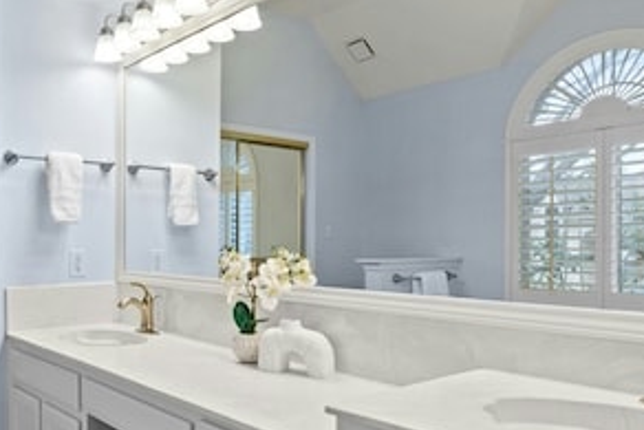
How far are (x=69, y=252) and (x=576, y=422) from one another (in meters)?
2.09

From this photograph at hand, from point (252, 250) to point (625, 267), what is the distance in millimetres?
1182

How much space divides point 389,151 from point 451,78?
0.23 metres

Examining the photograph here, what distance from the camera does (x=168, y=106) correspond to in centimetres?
259

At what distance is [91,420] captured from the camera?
1852mm

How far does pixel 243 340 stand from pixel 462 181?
84cm

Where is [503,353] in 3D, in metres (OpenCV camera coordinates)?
(0.40, 0.32, 1.50)

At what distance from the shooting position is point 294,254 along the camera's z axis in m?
1.96

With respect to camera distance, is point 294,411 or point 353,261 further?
point 353,261

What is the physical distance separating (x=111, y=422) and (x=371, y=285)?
0.87 metres

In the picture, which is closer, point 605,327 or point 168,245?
point 605,327

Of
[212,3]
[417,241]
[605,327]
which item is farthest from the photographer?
[212,3]

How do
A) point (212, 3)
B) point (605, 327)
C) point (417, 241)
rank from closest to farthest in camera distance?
1. point (605, 327)
2. point (417, 241)
3. point (212, 3)

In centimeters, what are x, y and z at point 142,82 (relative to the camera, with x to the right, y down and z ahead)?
(-83, -60, 269)

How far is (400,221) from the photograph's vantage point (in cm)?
167

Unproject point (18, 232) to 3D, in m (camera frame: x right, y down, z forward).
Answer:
(-1.30, 0.07, 2.42)

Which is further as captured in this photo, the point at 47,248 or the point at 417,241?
the point at 47,248

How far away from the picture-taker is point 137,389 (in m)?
1.61

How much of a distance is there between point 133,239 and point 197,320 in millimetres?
588

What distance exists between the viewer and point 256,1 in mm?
2117

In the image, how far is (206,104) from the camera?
2391 mm

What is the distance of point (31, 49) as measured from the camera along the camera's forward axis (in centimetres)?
249

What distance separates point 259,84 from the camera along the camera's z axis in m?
2.14
